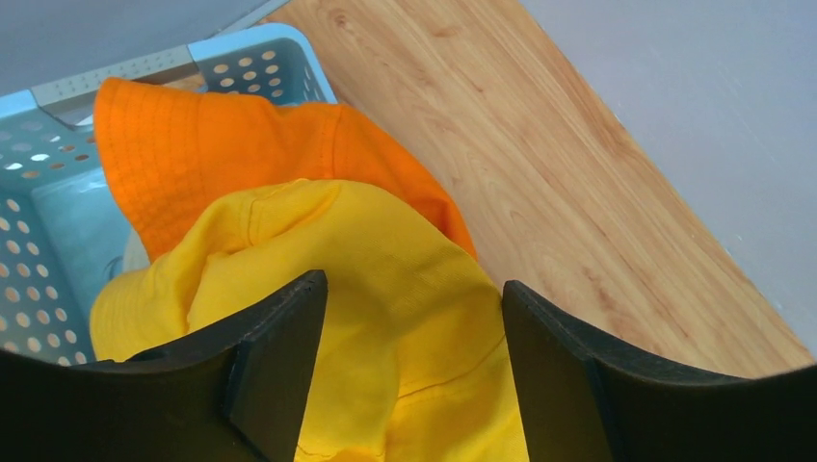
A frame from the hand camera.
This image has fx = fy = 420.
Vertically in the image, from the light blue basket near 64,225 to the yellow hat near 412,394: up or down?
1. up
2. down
2. down
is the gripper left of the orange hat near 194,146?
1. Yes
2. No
2. No
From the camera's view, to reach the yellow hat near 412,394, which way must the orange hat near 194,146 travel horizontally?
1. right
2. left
1. right
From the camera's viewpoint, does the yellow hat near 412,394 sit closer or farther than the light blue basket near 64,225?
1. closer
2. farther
1. closer
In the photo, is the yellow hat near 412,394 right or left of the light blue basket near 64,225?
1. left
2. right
2. right
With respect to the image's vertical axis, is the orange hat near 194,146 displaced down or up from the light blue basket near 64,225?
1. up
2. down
1. up
